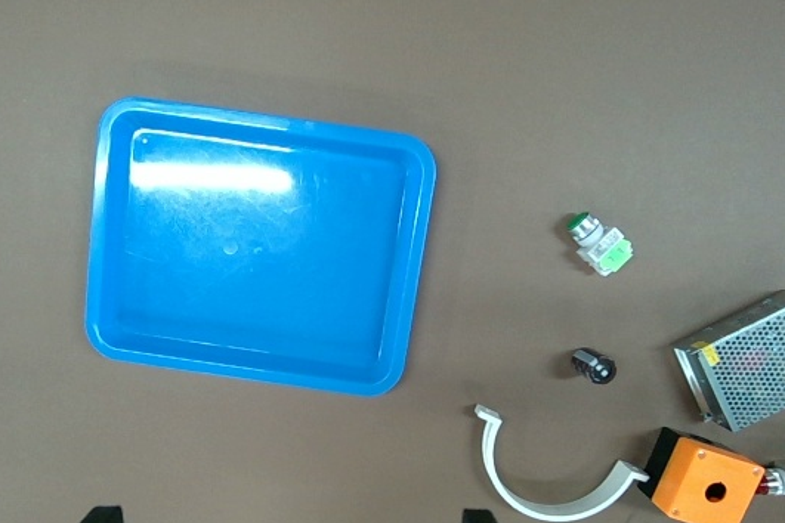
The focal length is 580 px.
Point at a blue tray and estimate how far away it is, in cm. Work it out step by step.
Location: (260, 247)
Edge pixels: (92, 224), (420, 270)
Size in the image = √((420 - 92)² + (270 - 224)²) = 331 px
Actual size ≈ 33.1 cm
Distance from the camera = focal length · actual size / size in the image = 580 · 33.1 / 331 = 58.0 cm
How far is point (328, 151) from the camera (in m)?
0.577
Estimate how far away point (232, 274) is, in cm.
60.4
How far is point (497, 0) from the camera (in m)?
0.551
